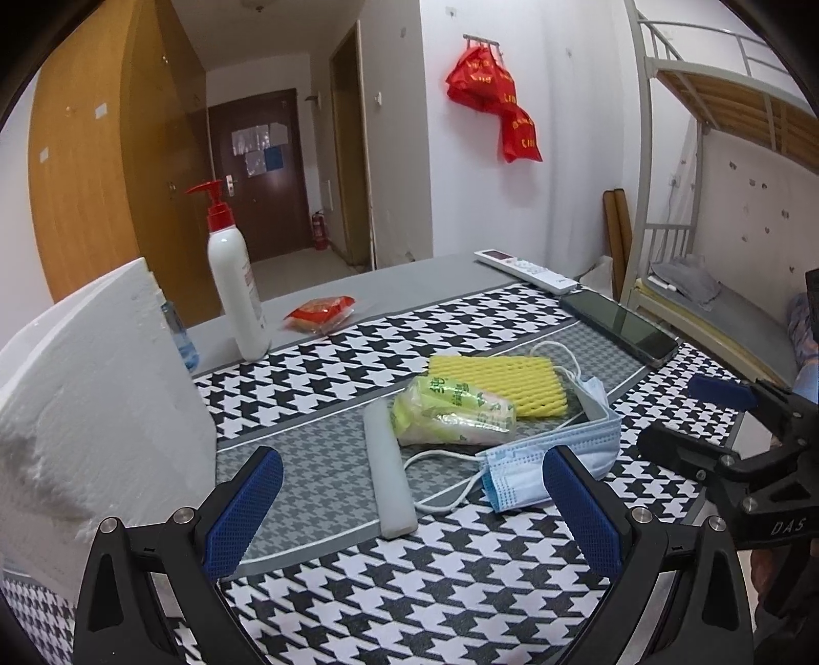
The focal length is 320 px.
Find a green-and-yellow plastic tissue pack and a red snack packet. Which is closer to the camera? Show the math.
Green-and-yellow plastic tissue pack: pixel (453, 409), depth: about 20.2 cm
Red snack packet: pixel (320, 312), depth: about 35.5 cm
Depths: 20.2 < 35.5
Answer: green-and-yellow plastic tissue pack
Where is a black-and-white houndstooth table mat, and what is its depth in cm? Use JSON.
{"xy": [461, 578], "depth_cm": 13.9}
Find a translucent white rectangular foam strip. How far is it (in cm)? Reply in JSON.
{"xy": [389, 476], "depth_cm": 18.7}
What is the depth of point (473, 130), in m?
1.125
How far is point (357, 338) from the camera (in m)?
0.344
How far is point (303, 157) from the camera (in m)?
2.952
